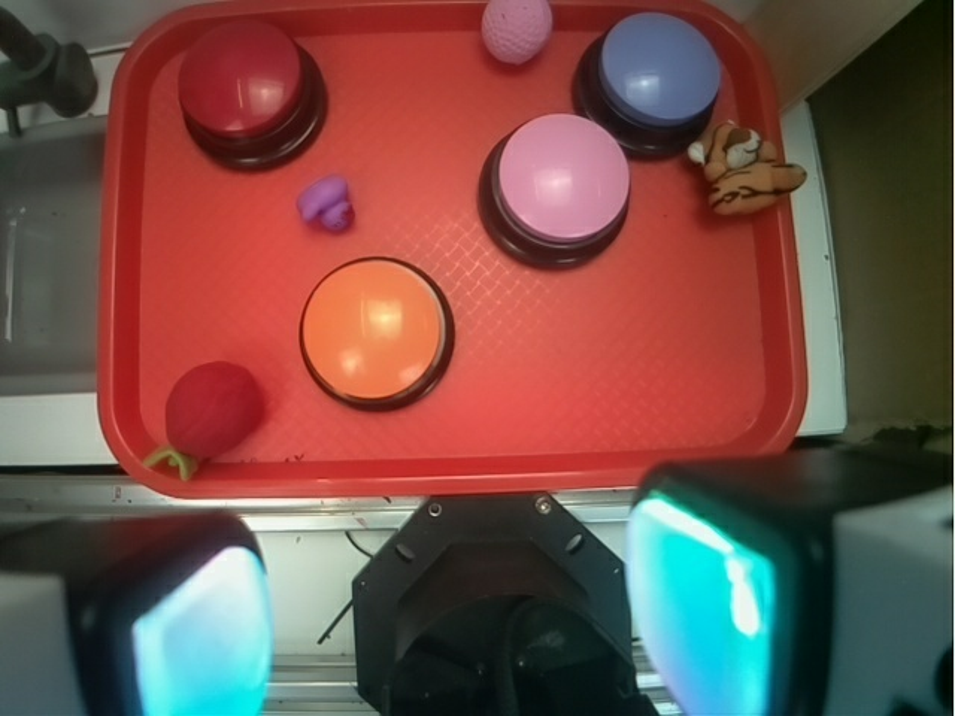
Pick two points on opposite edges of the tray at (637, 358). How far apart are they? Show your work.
Physical size ≈ 40.4 cm
Edges: (102, 249), (794, 249)
Size in the image = 794 - 102 = 692 px
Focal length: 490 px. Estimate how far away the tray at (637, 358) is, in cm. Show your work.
Distance = focal length × physical size / size in the image = 490 × 40.4 / 692 = 28.6 cm
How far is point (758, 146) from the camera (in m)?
0.27
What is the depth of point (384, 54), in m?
0.30
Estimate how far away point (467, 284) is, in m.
0.29
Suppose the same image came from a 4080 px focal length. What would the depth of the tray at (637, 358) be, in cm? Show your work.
Distance = focal length × physical size / size in the image = 4080 × 40.4 / 692 = 238.2 cm
